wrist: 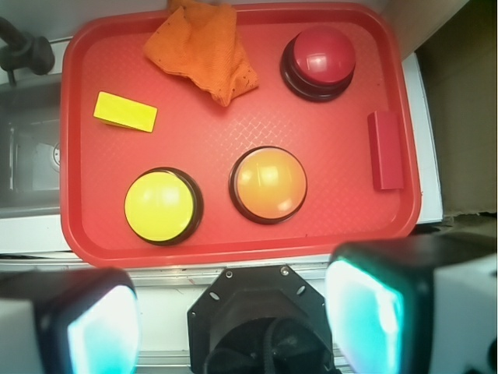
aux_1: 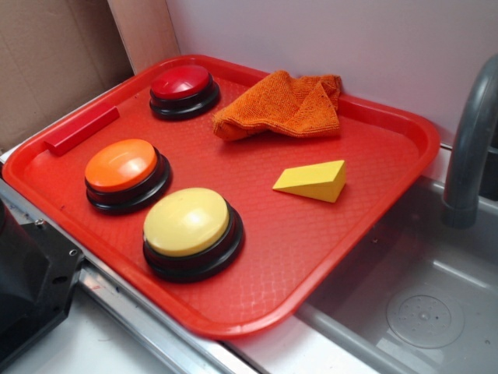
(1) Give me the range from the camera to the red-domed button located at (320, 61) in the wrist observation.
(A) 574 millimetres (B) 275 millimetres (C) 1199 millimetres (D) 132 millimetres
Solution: B
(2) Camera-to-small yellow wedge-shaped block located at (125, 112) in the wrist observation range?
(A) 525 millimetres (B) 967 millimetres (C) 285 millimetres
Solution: C
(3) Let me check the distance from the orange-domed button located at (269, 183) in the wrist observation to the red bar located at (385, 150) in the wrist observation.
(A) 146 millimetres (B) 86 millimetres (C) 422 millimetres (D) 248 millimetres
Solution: A
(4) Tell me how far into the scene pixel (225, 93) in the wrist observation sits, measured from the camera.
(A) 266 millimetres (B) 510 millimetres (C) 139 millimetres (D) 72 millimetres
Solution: A
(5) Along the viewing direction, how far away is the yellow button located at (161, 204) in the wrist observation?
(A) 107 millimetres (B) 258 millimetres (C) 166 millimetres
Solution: B
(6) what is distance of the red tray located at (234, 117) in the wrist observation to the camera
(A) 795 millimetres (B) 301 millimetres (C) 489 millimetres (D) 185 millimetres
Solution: B
